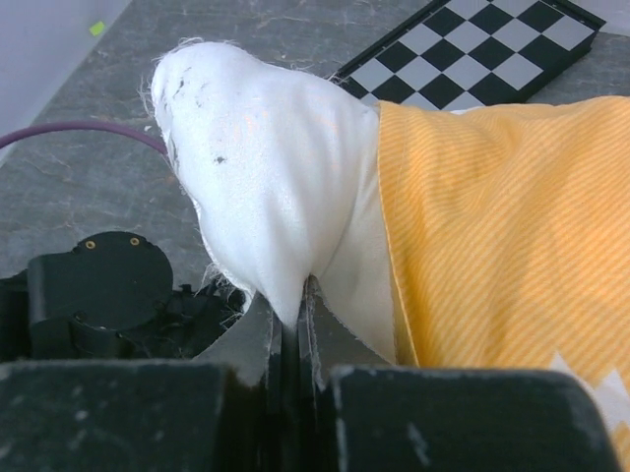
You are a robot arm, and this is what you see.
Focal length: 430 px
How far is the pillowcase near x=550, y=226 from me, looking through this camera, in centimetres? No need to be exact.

It's 15 cm away.

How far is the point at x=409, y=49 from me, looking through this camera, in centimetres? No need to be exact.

It's 49 cm away.

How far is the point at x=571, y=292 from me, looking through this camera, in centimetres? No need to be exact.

It's 14 cm away.

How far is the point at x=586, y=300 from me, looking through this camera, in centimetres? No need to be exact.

It's 14 cm away.

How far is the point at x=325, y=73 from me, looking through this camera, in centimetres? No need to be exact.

It's 54 cm away.

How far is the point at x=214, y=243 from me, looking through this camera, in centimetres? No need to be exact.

It's 14 cm away.

